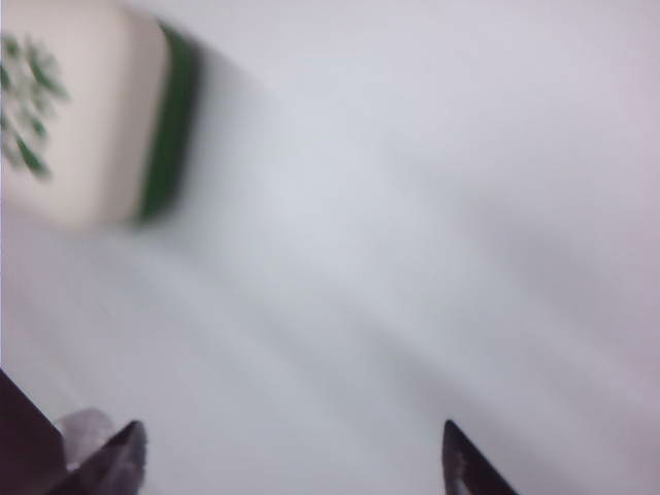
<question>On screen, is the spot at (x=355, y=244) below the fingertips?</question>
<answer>no</answer>
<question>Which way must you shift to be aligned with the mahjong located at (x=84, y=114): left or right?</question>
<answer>left</answer>
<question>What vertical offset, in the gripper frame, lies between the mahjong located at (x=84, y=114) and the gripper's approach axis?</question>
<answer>up: 28 millimeters</answer>
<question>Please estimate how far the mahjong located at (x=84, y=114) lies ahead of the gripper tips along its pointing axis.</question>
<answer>around 123 millimeters</answer>
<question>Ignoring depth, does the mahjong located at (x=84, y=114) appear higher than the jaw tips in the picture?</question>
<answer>yes</answer>
